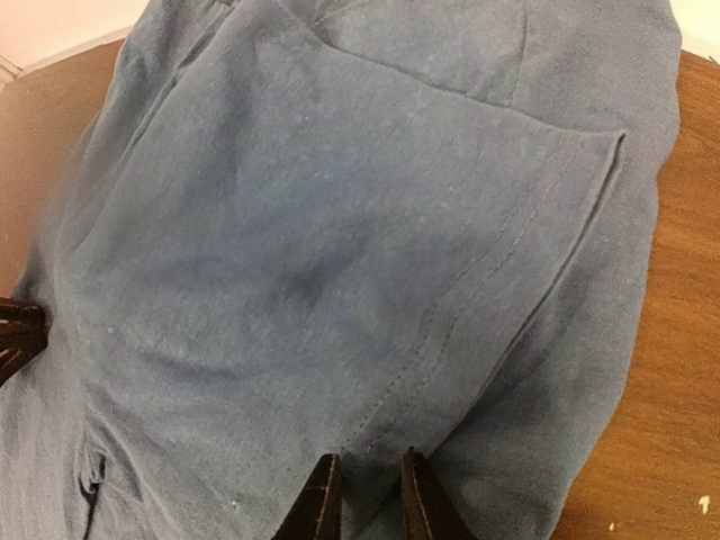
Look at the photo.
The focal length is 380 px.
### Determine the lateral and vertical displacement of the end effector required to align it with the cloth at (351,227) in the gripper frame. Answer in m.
left: 0.006 m, up: 0.052 m

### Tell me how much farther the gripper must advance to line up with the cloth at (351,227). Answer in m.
0.049 m

